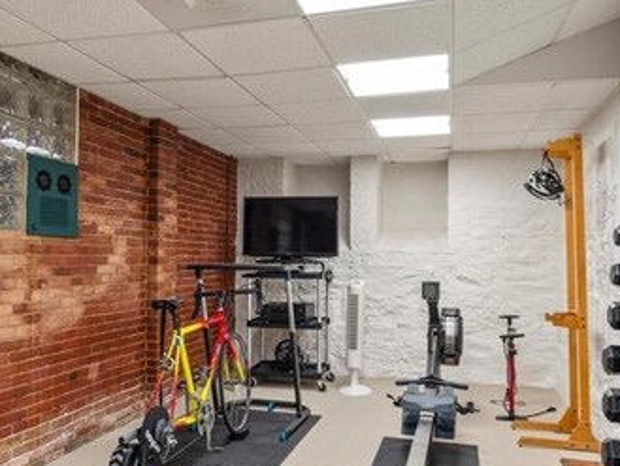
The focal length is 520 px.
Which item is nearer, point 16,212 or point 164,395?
point 16,212

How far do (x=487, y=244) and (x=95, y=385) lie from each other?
416cm

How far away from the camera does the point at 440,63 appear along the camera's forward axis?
3.29 metres

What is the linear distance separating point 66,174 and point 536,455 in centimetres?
383

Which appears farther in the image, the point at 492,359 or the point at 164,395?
the point at 492,359

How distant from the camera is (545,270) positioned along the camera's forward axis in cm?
553

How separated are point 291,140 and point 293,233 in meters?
1.11

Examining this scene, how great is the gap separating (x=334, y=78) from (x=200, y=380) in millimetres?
2278

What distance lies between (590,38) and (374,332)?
3766 millimetres

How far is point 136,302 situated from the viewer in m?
4.45

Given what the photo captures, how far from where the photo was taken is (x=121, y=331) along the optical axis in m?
4.22

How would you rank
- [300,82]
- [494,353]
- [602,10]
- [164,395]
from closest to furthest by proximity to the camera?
[602,10], [300,82], [164,395], [494,353]

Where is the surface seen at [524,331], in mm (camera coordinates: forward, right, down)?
(5518, 2314, 1069)

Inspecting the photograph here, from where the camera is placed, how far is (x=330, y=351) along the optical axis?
20.1ft

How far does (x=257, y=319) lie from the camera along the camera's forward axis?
556 centimetres

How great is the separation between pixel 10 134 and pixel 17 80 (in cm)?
35

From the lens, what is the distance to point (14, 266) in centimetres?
322

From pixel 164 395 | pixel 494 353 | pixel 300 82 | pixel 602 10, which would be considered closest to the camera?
pixel 602 10

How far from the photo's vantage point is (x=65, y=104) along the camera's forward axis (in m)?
3.68

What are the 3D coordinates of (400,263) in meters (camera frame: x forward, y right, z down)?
(6.00, 1.05, 0.37)

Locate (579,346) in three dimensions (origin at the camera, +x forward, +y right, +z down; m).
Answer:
(3.88, 2.04, 0.87)

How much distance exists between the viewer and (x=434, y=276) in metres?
5.86

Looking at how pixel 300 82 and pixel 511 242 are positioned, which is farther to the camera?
pixel 511 242
